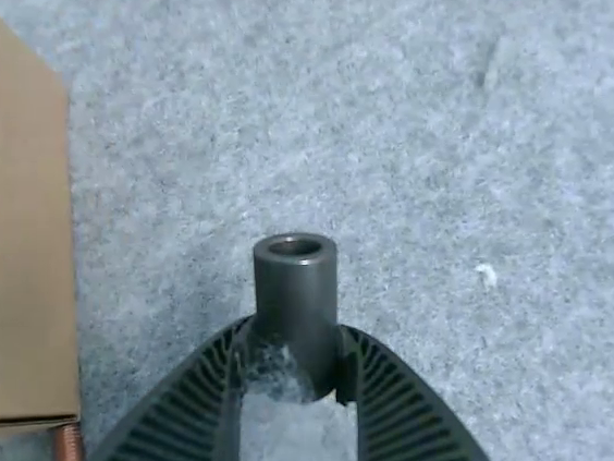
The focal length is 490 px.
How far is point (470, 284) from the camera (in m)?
0.179
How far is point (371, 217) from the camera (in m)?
0.191
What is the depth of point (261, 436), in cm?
17.2
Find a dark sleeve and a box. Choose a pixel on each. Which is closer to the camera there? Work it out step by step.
Dark sleeve: pixel (294, 287), depth: about 10.7 cm
Box: pixel (27, 227), depth: about 17.4 cm
Comparison: 10.7 < 17.4
Closer to the camera: dark sleeve
